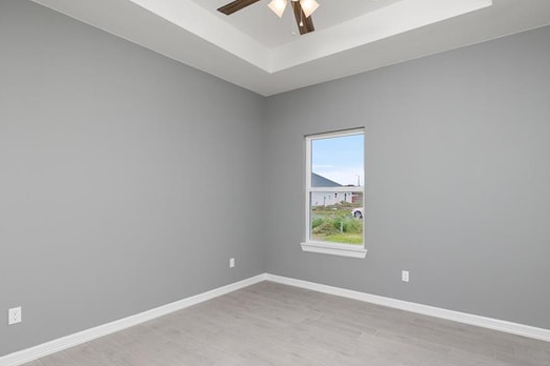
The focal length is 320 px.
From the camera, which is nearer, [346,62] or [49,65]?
[49,65]

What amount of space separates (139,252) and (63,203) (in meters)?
0.81

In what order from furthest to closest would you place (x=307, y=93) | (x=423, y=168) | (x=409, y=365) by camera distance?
(x=307, y=93), (x=423, y=168), (x=409, y=365)

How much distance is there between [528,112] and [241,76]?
9.87 ft

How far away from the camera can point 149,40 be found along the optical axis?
3.13m

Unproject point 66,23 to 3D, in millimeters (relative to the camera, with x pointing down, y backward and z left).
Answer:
(-1283, -2719, 1678)

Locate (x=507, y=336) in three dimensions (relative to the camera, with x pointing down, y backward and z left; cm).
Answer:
(134, -258, -203)

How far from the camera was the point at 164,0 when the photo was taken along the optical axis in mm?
2782

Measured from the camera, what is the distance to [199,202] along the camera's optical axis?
12.2 ft

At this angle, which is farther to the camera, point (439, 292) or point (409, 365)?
point (439, 292)

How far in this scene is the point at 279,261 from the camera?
4431 millimetres

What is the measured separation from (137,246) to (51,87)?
1514 millimetres

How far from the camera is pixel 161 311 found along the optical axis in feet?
10.7

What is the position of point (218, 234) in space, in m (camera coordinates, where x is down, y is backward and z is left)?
(0.64, -3.93, 0.70)

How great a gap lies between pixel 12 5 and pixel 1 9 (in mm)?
81

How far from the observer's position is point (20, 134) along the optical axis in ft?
8.02

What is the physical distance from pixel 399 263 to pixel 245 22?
3.01 m

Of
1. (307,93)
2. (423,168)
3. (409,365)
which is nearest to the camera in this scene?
(409,365)

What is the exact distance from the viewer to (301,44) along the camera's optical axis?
141 inches

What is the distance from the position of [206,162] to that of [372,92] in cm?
211

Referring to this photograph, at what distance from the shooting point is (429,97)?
3.22 m

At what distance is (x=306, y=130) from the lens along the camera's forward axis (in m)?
4.23

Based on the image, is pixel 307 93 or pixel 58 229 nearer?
pixel 58 229
